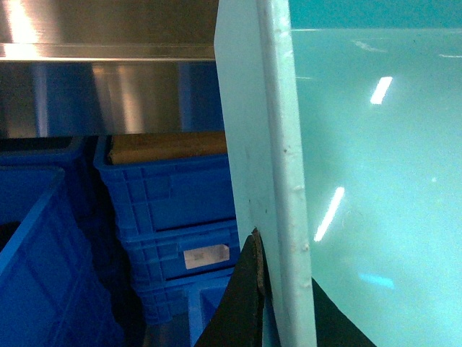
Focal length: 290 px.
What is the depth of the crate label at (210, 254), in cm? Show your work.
Actual size ≈ 9.2 cm
Opposite edges: (185, 260), (228, 251)
Size in pixels = √((228 − 185)² + (260 − 251)²) = 44 px
Depth = focal length × actual size / size in pixels = 290 × 9.2 / 44 = 60.6 cm
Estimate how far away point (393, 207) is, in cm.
16.5
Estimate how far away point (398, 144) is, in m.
0.173
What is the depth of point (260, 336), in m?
0.065
